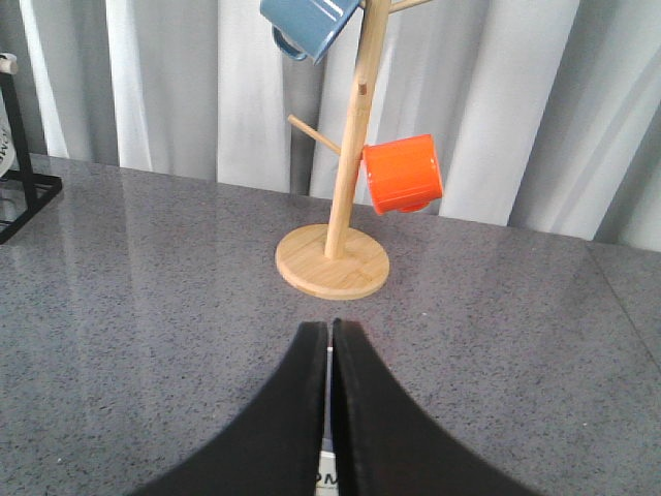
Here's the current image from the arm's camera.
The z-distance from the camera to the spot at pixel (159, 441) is 38.3 centimeters.
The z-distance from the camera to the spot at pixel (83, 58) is 66.3 centimeters.
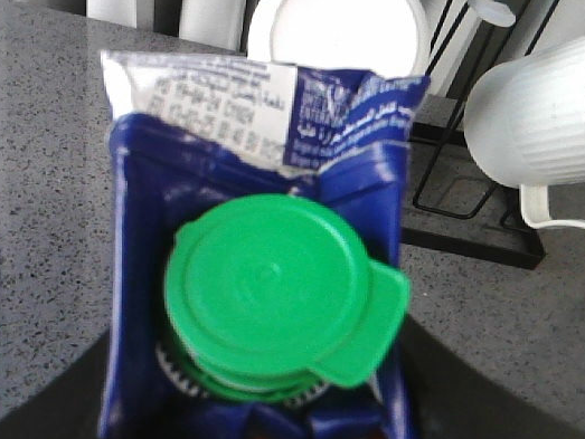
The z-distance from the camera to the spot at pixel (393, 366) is 8.3 centimeters.
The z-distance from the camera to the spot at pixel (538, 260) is 39.1 centimeters.
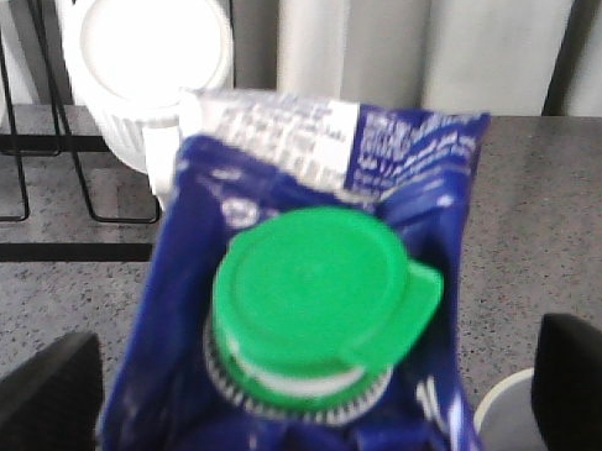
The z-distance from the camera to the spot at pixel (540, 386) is 9.8 centimeters.
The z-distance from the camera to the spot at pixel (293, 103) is 11.6 centimeters.
